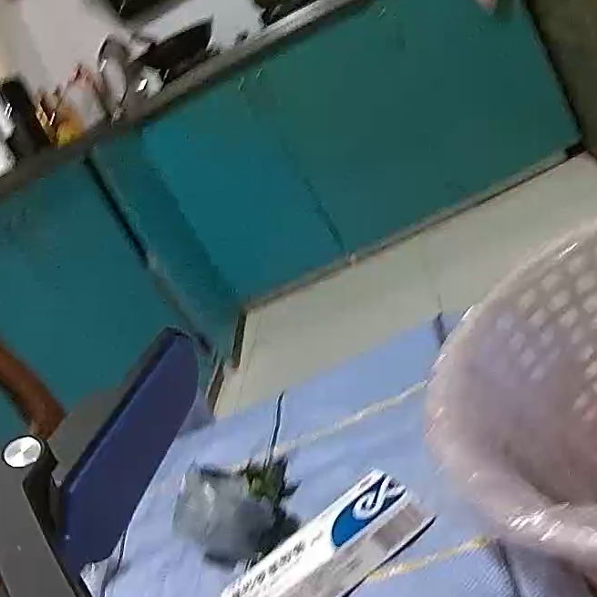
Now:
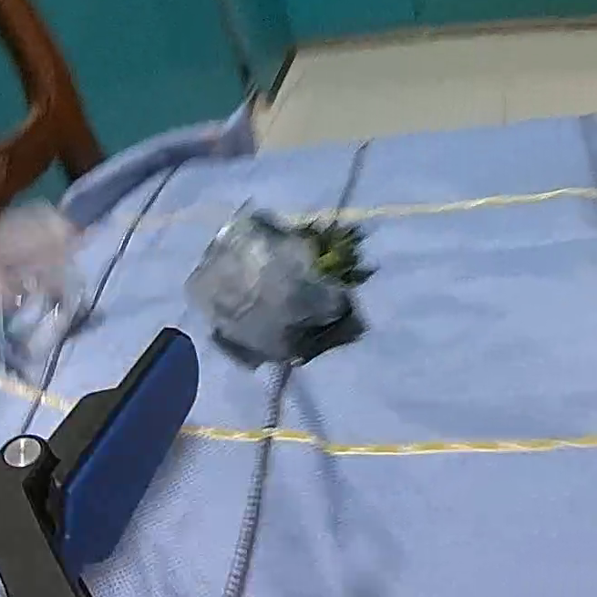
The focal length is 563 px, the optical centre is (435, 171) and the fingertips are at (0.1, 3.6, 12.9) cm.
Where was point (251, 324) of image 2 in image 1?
[220, 539]
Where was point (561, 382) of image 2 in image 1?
[433, 518]
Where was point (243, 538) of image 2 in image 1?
out of view
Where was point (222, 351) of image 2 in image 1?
[211, 562]
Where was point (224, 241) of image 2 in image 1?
[185, 491]
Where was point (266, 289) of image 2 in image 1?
[221, 514]
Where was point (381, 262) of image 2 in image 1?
[301, 477]
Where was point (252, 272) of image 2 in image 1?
[207, 506]
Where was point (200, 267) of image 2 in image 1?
[177, 512]
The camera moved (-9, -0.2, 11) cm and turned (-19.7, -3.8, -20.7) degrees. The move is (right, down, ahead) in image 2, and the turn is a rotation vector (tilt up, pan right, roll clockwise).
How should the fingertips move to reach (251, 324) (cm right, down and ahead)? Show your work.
Match in image 1: (220, 539)
Lens distortion: too large to triangulate
Depth: about 24.1 cm
Right of the camera: about -8.4 cm
Down from the camera: about 7.0 cm
Offset = (right, down, depth) - fingertips = (-8.4, 7.0, 24.1) - (0.1, 3.6, 12.9) = (-8.5, 3.4, 11.2) cm
Between the fingers? no
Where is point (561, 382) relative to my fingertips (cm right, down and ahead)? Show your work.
Match in image 1: (433, 518)
Lens distortion: too large to triangulate
Depth: about 22.1 cm
Right of the camera: about 5.3 cm
Down from the camera: about 8.9 cm
Offset = (right, down, depth) - fingertips = (5.3, 8.9, 22.1) - (0.1, 3.6, 12.9) = (5.2, 5.3, 9.2) cm
Between the fingers? no
